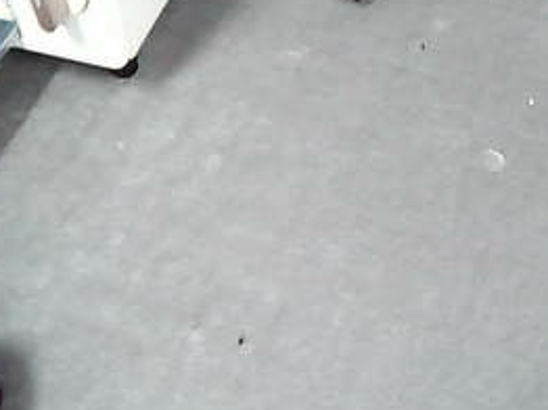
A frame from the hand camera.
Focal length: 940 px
Pixel <354, 356> has a depth from the camera of 0.446 meters.
Looking through the camera, pixel <381, 178> is about 0.517 meters away.
Between pixel <348, 65> and pixel <191, 256>, the one lying at greater depth is pixel <348, 65>.
Of pixel <118, 354> and pixel <421, 128>, the camera is farther from pixel <421, 128>.
The distance between the lens and pixel <118, 93> is 0.566 meters.
A straight line from pixel <381, 178> to pixel <421, 128> would be 0.045 meters long.
